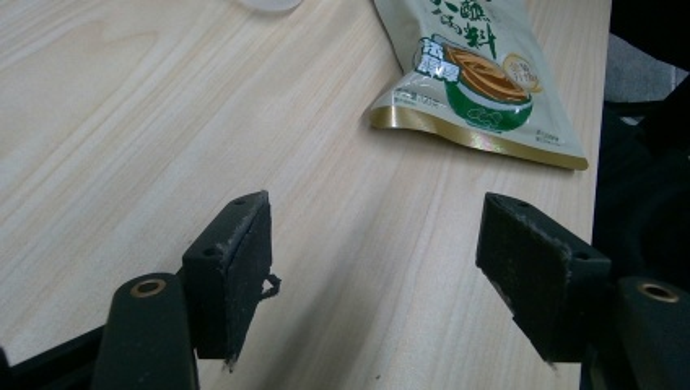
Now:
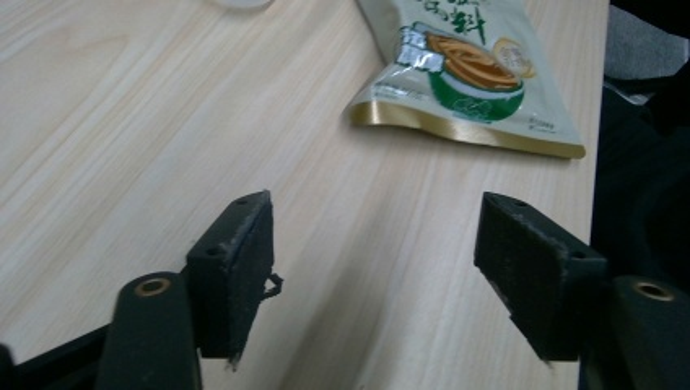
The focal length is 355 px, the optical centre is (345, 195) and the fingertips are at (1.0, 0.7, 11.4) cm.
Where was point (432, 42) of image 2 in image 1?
[449, 54]
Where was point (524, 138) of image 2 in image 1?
[532, 149]
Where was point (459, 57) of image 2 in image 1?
[474, 69]
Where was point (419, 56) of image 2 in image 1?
[437, 65]
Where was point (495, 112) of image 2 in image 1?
[505, 123]
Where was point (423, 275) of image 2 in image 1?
[436, 274]
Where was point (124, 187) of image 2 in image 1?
[153, 175]
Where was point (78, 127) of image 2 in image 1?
[110, 116]
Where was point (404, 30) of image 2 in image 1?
[424, 40]
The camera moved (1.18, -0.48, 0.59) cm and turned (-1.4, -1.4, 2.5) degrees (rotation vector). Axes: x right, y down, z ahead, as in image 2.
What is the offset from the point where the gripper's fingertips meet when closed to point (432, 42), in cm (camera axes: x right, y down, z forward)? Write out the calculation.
In image 1: (449, 54)
Lens distortion: small
Corrected for the turn = (449, 54) rotated by (1.4, 1.4, -2.5) degrees = (453, 38)
Disparity in x = 453 − 432 = 21 px
Pixels from centre = 453 − 345 = 108 px
Depth = (focal length × move right − pixels from centre × move ahead) ÷ disparity = (355 × 1.18 − 108 × 0.59) ÷ 21 = (418.9 − 63.72) ÷ 21 = 355.18 ÷ 21 = 16.9 cm
Right of the camera = (x − centre x) × depth ÷ focal length = (432 − 345) × 16.9 ÷ 355 = 4.1 cm
Down from the camera = (y − centre y) × depth ÷ focal length = (42 − 195) × 16.9 ÷ 355 = -7.3 cm
From the fingertips = (right, down, depth) − fingertips = (4.1, -7.3, 16.9) − (1.0, 0.7, 11.4) = (3.1, -8.0, 5.5) cm
Is that point where the fingertips would close? no
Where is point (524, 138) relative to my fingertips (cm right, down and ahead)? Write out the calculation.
In image 1: (532, 149)
Lens distortion: small
Corrected for the turn = (532, 149) rotated by (1.4, 1.4, -2.5) degrees = (542, 131)
Disparity in x = 542 − 524 = 18 px
Pixels from centre = 542 − 345 = 197 px
Depth = (focal length × move right − pixels from centre × move ahead) ÷ disparity = (355 × 1.18 − 197 × 0.59) ÷ 18 = (418.9 − 116.23) ÷ 18 = 302.67 ÷ 18 = 16.8 cm
Right of the camera = (x − centre x) × depth ÷ focal length = (524 − 345) × 16.8 ÷ 355 = 8.5 cm
Down from the camera = (y − centre y) × depth ÷ focal length = (138 − 195) × 16.8 ÷ 355 = -2.7 cm
From the fingertips = (right, down, depth) − fingertips = (8.5, -2.7, 16.8) − (1.0, 0.7, 11.4) = (7.5, -3.4, 5.4) cm
Is that point where the fingertips would close? no
